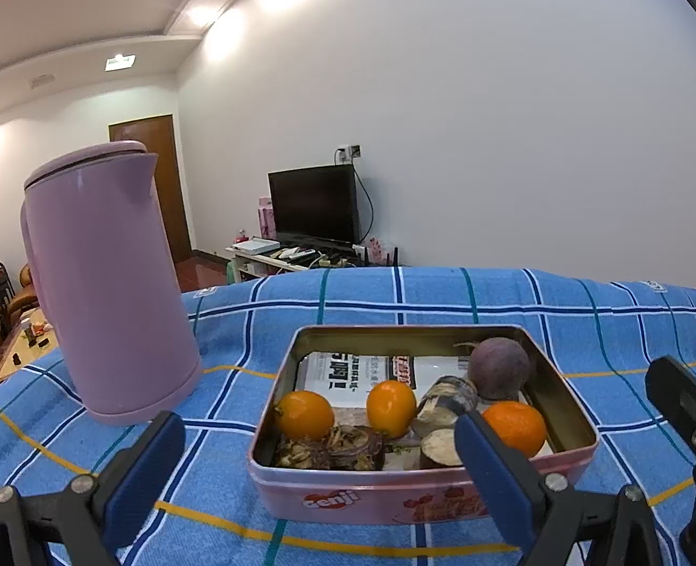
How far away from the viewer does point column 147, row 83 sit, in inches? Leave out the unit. 123.7
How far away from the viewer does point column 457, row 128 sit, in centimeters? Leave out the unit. 129.4
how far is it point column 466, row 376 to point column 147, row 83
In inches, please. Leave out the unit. 191.7
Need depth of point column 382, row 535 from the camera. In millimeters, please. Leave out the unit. 136
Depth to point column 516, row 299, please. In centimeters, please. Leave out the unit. 31.6
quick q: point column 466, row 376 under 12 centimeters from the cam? No.
